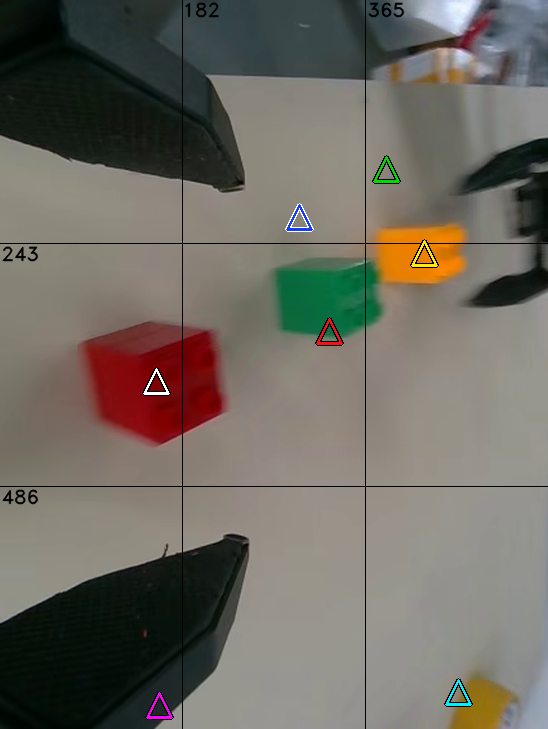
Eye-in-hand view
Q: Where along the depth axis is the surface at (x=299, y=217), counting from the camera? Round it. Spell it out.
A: twenty-five centimetres
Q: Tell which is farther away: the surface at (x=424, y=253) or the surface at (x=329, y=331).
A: the surface at (x=424, y=253)
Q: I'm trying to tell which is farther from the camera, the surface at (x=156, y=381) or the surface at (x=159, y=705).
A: the surface at (x=156, y=381)
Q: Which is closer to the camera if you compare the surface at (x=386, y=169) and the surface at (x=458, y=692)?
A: the surface at (x=386, y=169)
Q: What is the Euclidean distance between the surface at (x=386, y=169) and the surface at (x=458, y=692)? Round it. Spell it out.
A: fifty-three centimetres
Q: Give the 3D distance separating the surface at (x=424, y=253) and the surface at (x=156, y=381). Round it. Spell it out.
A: nineteen centimetres
